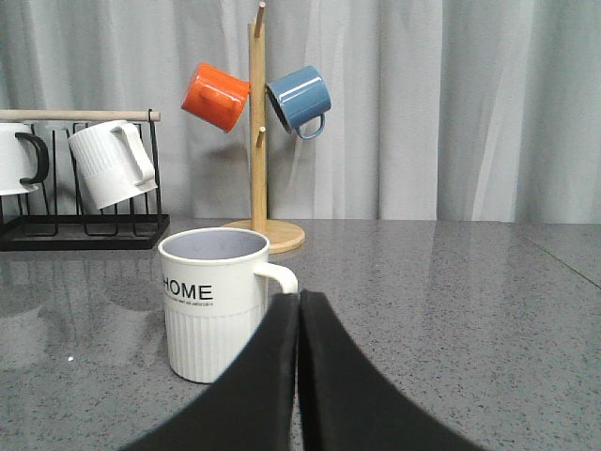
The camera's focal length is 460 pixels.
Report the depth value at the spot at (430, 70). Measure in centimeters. Estimated at 69.5 cm.
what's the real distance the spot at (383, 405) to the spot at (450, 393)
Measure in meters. Best guess: 0.302 m.
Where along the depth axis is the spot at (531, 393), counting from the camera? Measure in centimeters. I'd say 33.7 cm.
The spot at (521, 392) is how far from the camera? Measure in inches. Looks like 13.3 in.
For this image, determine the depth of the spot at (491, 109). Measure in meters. It's roughly 0.698 m from the lens.
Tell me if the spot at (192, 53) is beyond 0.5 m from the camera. yep
